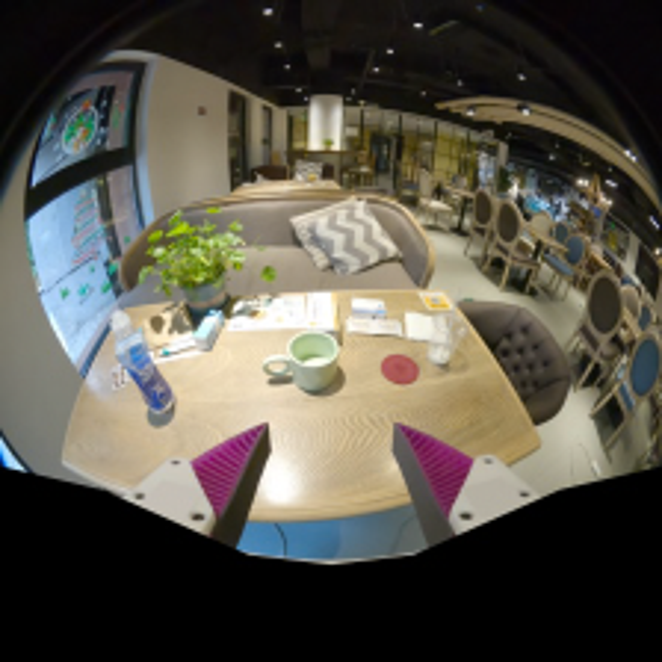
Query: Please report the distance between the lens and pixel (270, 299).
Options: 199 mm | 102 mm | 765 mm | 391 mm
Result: 765 mm
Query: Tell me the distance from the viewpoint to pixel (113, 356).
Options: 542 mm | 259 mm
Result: 542 mm
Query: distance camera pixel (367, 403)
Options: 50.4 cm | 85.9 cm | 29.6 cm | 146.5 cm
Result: 50.4 cm
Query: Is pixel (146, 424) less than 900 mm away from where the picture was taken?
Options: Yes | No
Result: Yes
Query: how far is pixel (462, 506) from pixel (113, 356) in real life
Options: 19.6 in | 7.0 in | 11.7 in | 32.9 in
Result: 32.9 in
